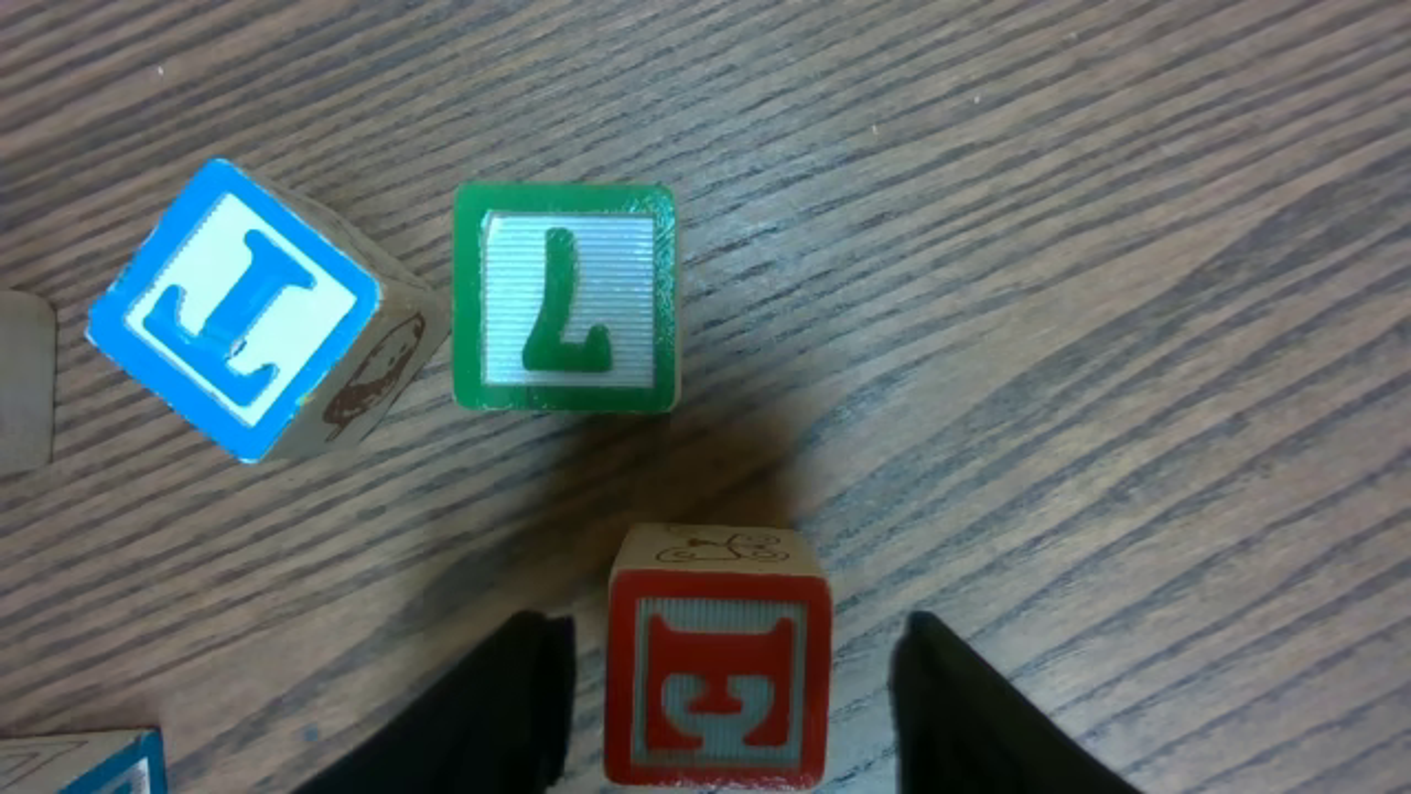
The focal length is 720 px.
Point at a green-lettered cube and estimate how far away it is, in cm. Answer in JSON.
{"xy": [565, 340], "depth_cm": 9.4}
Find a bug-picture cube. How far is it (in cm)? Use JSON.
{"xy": [717, 592], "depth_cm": 9.4}
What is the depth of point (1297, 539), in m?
0.127
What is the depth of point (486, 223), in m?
0.093
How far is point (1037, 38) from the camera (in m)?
0.124
